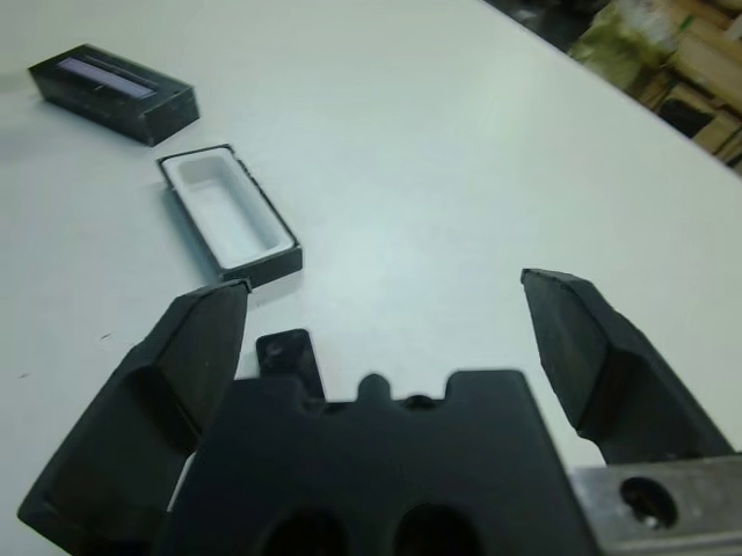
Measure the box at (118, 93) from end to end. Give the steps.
Physical size ~ 11.9 cm
Edges: (40, 62), (190, 123)
Size in the image = sqrt((190 - 40)**2 + (123 - 62)**2) = 162 px
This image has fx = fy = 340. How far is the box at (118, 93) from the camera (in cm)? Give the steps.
Depth = focal length * physical size / size in the image = 340 * 11.9 / 162 = 25.0 cm
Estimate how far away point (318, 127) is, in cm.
31.2
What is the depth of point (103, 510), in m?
0.061
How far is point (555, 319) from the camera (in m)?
0.098
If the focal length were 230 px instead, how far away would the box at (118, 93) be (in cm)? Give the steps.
Depth = focal length * physical size / size in the image = 230 * 11.9 / 162 = 16.9 cm
